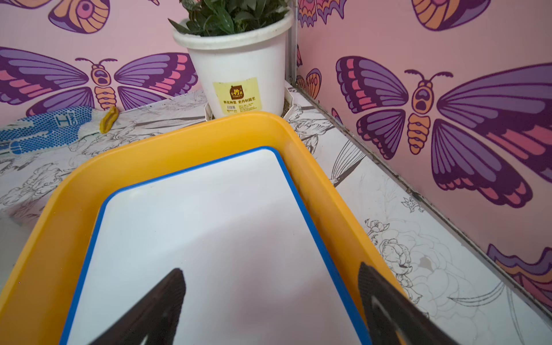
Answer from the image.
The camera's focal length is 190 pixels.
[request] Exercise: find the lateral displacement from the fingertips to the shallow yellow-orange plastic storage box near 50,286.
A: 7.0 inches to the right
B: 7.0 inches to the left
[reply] B
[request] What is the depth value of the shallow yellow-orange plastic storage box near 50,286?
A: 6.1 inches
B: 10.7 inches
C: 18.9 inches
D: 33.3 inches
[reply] A
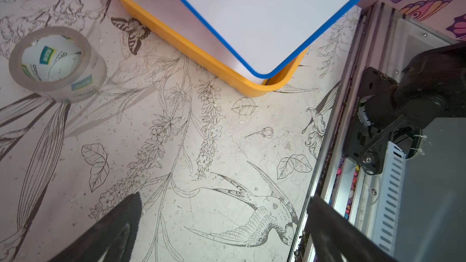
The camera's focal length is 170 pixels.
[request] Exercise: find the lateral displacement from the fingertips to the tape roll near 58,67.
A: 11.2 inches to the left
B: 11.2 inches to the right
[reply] A
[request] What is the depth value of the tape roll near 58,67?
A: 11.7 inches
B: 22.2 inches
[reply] A
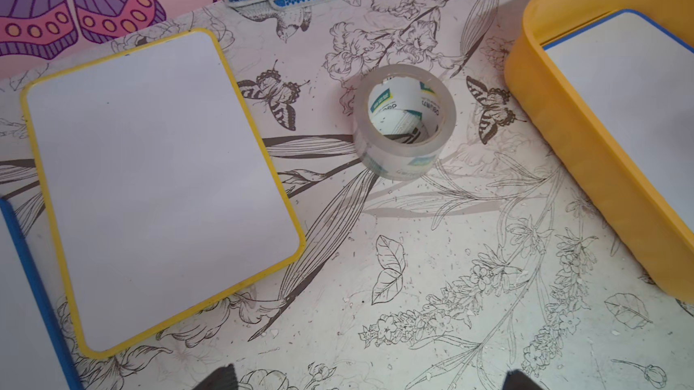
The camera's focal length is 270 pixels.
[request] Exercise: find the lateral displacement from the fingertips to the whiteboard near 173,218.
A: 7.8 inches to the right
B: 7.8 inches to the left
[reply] B
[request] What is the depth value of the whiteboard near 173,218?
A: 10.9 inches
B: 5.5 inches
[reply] A
